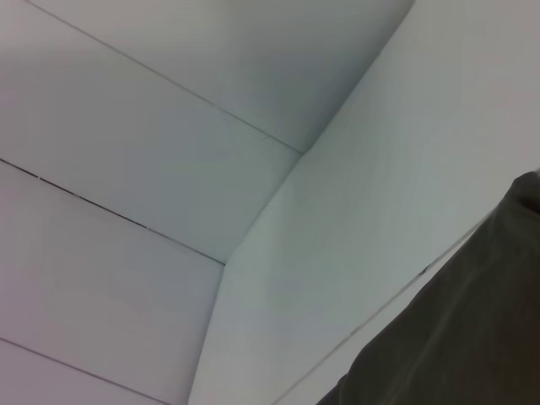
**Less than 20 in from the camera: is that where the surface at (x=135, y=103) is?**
nope

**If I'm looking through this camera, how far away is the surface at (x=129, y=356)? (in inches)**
Estimated at 41.6 in.

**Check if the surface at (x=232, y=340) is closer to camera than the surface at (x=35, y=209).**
yep

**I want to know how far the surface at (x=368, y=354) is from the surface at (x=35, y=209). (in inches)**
The distance is about 35.1 in.

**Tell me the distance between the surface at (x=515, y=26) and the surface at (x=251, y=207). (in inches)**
Roughly 29.8 in in a straight line.

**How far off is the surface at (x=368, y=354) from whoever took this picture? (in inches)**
The surface at (x=368, y=354) sits about 19.1 in away.

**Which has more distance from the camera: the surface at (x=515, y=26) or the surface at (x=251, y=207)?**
The surface at (x=251, y=207) is the farther one.

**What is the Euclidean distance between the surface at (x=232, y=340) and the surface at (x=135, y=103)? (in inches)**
20.0 in

